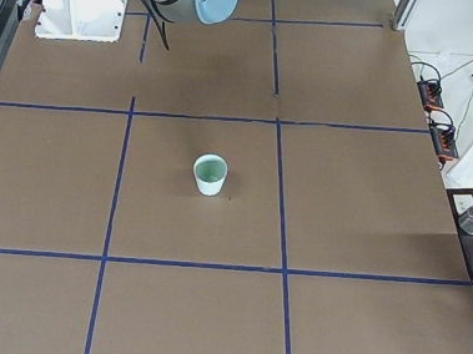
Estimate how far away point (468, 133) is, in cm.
133.9
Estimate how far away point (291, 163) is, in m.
1.161
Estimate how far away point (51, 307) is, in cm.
96.4
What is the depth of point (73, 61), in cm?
136.0
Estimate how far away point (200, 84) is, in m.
1.312
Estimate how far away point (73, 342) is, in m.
0.927
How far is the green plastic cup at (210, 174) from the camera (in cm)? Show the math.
Real size ≈ 10.2 cm
Edges: (210, 153), (210, 196)
Apparent size = 196 − 153 = 43 px
Focal length ≈ 460 px
Distance = focal length × real size / apparent size = 460 × 10.2 / 43 = 109.1 cm
